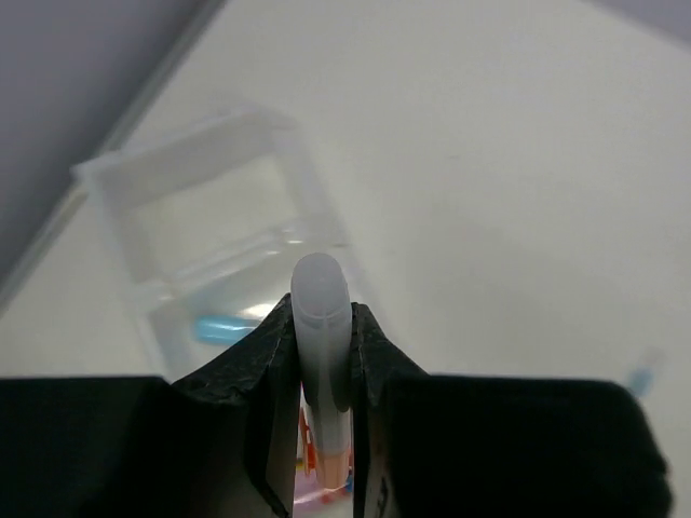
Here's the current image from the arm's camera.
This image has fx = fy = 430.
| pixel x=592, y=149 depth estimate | 0.438 meters |
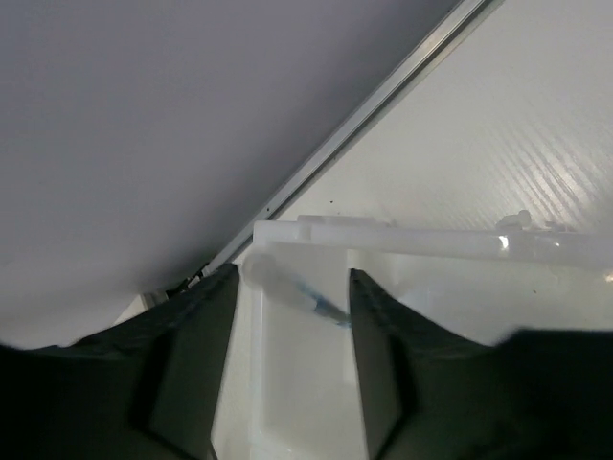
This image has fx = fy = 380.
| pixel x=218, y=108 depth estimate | 0.232 meters |
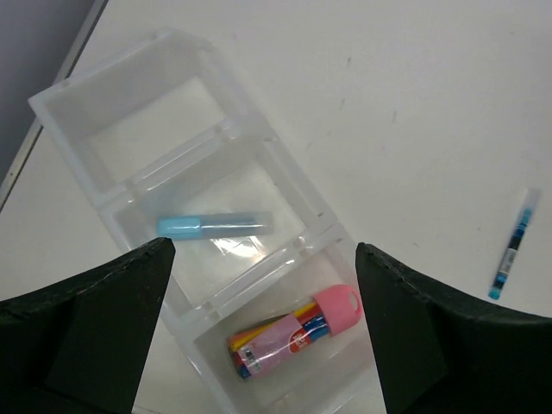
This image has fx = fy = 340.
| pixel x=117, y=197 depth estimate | 0.278 meters |
